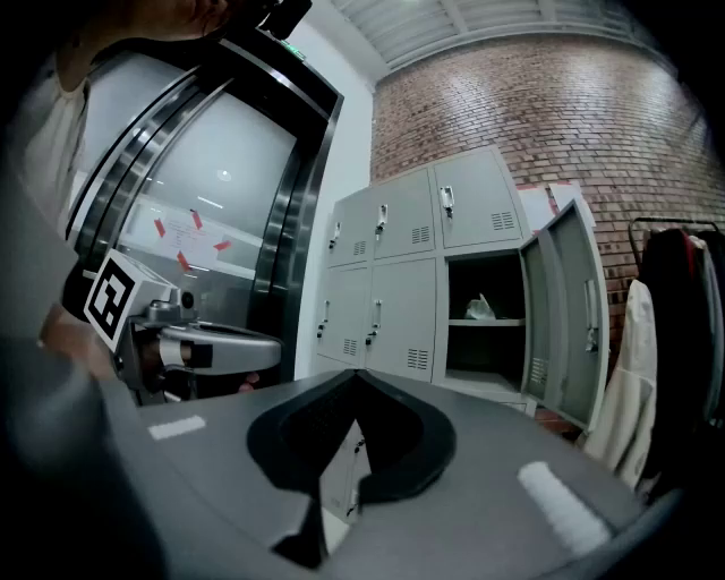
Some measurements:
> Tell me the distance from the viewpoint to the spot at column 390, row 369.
576 mm
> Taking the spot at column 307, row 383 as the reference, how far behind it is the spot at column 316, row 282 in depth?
805 mm
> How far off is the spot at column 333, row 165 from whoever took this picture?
1056 mm
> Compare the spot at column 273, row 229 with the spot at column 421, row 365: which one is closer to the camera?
The spot at column 421, row 365
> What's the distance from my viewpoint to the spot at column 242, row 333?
144 mm
